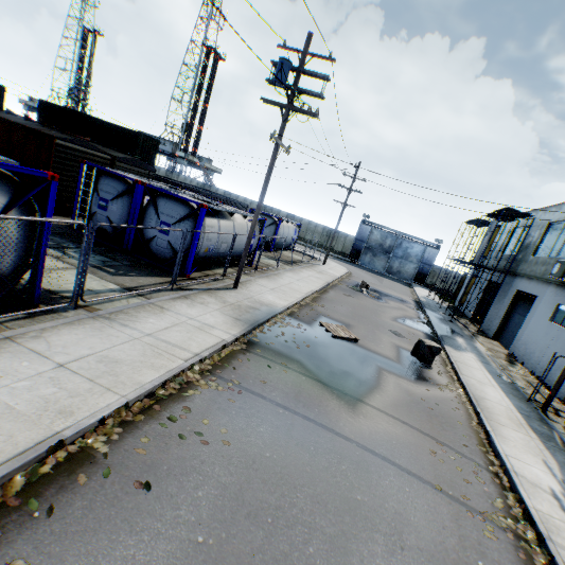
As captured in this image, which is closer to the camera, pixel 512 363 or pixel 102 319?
pixel 102 319

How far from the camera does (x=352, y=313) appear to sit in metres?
18.4

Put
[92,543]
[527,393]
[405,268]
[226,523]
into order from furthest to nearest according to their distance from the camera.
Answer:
[405,268] > [527,393] > [226,523] > [92,543]

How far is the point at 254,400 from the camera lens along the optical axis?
7.40m

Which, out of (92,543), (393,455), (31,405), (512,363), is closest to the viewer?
(92,543)

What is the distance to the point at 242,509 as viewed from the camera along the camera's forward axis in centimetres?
465

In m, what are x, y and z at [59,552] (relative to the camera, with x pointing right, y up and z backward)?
(-2.34, -2.87, -3.55)

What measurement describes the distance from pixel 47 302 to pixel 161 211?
6.71 meters

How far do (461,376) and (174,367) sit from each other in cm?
1123

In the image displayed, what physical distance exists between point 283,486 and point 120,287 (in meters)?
8.07

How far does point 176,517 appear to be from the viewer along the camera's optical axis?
4270 mm

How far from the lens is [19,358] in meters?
6.12

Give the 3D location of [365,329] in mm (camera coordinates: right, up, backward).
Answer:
(4035, -2297, -16071)

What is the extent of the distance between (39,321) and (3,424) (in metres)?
3.31

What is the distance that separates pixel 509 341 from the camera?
21546mm

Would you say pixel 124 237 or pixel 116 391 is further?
pixel 124 237

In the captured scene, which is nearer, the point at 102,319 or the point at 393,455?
the point at 393,455

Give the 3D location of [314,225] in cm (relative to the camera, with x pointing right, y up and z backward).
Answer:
(495, 843, -5145)

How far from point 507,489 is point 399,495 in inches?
124

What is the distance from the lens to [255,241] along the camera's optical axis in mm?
19773

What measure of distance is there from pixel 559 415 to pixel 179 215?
16.8 metres

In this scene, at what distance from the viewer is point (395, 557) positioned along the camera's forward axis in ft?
15.0

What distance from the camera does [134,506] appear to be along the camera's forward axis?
427 centimetres
